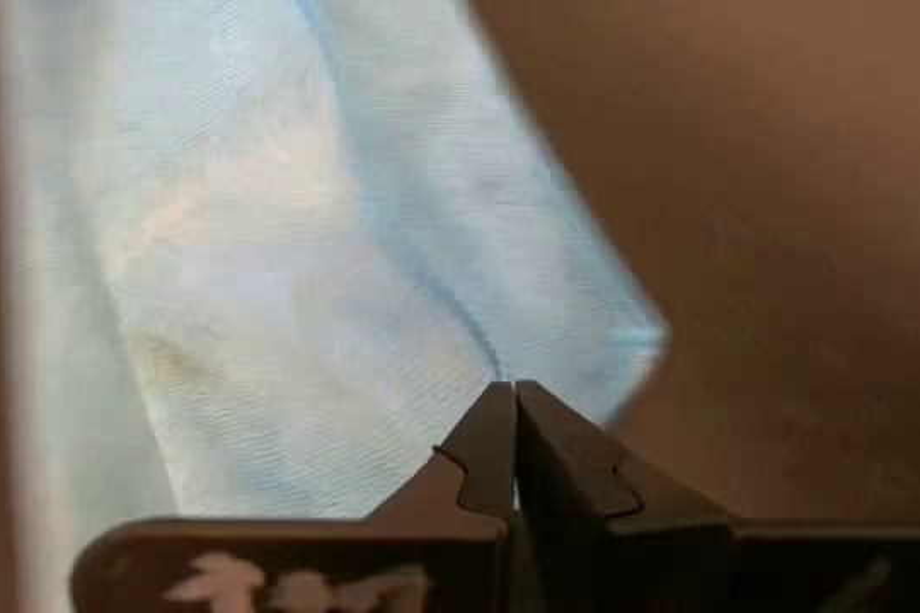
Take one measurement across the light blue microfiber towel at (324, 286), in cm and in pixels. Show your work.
Physical span: about 21.0 cm
Endpoints: (14, 305), (621, 268)
Span in pixels = sqrt((621 - 14)^2 + (305 - 268)^2) = 608 px
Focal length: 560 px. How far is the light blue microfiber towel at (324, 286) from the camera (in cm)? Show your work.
Distance = focal length * physical span / span in pixels = 560 * 21.0 / 608 = 19.3 cm
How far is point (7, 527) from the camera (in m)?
0.166
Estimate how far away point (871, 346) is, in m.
0.177
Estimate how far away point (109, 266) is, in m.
0.192
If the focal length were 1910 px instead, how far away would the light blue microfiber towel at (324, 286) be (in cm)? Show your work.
Distance = focal length * physical span / span in pixels = 1910 * 21.0 / 608 = 66.0 cm
